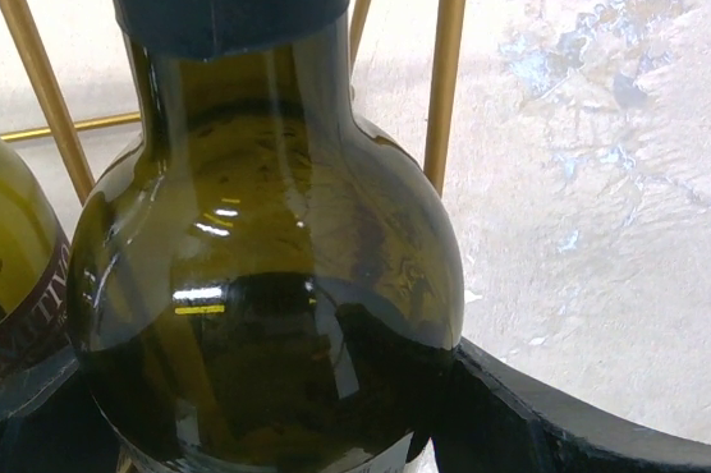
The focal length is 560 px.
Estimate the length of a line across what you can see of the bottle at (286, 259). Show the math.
True size ≈ 6.8 cm
Opposite edges: (72, 259), (460, 259)
Size in pixels = 460 - 72 = 388 px
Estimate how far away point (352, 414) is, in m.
0.088
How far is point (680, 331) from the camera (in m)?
0.272
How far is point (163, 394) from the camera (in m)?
0.087
